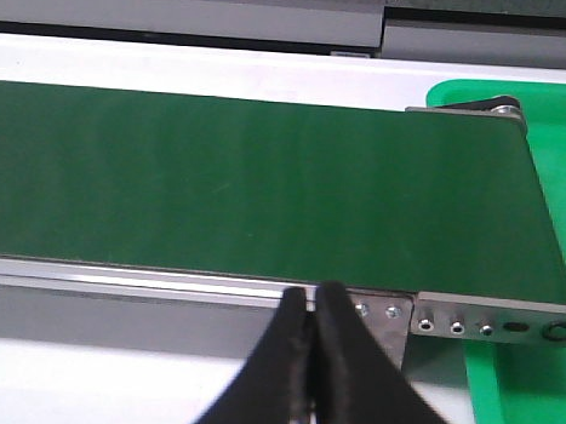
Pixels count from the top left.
[request] How far away from the viewer does the spot at [108, 81] sit? Use centimetres. Return JSON.
[reply] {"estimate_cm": 53.9}
[request] For my depth test, please say which of the spot at [87, 247] and the spot at [247, 109] is the farther object. Return JSON.
[reply] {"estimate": "spot at [247, 109]"}
[request] Determine whether the spot at [303, 349] or the spot at [19, 236] is closer to the camera. Return JSON.
[reply] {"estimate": "spot at [303, 349]"}
[request] How far is the spot at [87, 247] from the spot at [152, 368]? Use centimetres. Return JSON.
[reply] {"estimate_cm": 7.8}
[request] In this picture, how far from the camera is the spot at [152, 368]? Use centimetres. Return JSON.
[reply] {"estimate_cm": 33.6}
[request] Depth to the spot at [136, 278], please. Use centimetres. Return JSON.
[reply] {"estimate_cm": 29.9}
